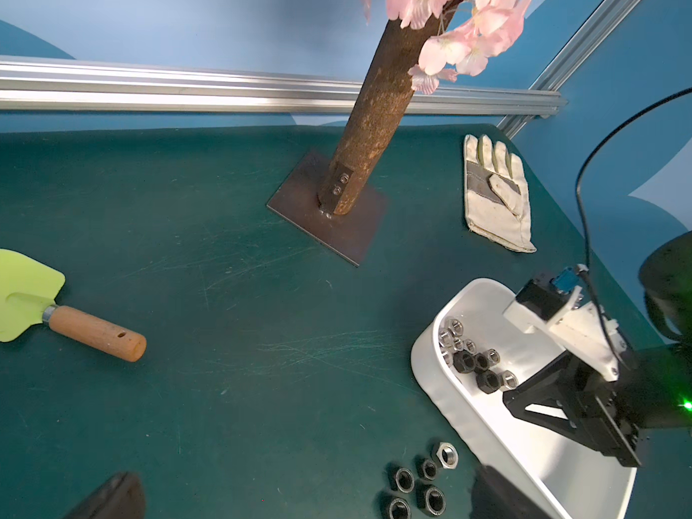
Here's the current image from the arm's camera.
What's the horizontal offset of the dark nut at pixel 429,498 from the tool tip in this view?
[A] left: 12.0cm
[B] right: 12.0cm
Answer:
B
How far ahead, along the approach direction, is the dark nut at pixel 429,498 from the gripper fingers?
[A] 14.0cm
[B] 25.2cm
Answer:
A
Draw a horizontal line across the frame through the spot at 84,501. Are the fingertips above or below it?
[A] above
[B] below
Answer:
A
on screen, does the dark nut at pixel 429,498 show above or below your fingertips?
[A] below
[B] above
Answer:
A
